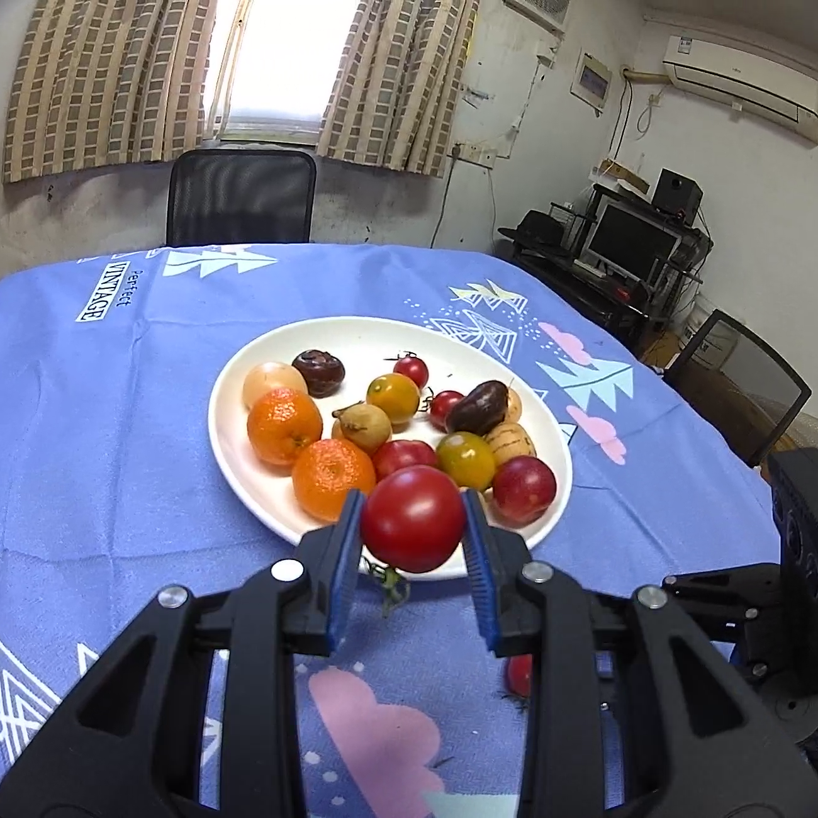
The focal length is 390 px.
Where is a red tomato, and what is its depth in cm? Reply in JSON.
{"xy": [413, 527], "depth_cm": 9.7}
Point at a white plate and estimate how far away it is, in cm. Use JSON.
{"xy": [285, 340], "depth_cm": 29.8}
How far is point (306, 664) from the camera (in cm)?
14.3
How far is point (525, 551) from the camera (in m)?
0.08
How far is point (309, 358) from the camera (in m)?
0.29
